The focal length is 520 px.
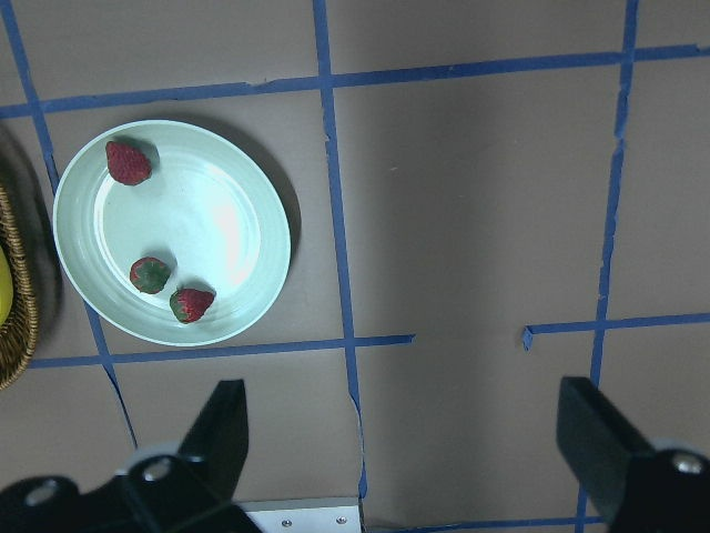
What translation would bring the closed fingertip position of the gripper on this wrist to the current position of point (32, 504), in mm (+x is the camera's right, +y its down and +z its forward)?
(-68, 3, -70)

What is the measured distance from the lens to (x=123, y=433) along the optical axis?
0.537m

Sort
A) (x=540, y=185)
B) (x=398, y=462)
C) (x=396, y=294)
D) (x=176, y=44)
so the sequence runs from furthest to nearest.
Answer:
(x=398, y=462), (x=396, y=294), (x=540, y=185), (x=176, y=44)

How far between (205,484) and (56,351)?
0.480 metres

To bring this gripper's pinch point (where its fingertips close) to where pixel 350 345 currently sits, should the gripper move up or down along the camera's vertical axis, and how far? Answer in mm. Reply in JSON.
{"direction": "down", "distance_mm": 39}

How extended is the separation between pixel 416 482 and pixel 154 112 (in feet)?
1.465

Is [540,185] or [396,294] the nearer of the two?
[540,185]

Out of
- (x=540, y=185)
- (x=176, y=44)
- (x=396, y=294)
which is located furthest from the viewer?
(x=396, y=294)

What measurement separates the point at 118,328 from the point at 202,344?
93 millimetres

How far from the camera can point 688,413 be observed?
529 millimetres

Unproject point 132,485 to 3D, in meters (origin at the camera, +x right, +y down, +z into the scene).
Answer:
(-0.042, 0.040, 0.094)

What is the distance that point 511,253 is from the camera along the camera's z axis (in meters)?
0.465

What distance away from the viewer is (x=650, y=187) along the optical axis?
1.457 feet

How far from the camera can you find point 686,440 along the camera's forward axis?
1.774ft

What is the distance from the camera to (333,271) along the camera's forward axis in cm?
47.1

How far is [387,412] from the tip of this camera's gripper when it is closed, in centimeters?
38.4

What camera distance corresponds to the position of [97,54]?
407 millimetres

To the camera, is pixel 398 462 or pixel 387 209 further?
pixel 398 462

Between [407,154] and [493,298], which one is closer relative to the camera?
[407,154]

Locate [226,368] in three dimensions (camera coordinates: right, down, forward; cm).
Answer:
(-13.4, 10.1, 50.8)

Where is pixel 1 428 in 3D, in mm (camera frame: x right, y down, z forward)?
(-375, 169, 535)

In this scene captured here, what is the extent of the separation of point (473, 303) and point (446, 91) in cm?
19.1

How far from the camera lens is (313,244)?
0.462 meters

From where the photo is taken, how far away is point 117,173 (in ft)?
1.335

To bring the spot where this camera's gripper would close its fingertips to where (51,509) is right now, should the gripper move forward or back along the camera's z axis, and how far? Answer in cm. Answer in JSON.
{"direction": "back", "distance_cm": 7.1}

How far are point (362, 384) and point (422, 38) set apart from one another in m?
0.319

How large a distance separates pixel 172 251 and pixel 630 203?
1.321 ft
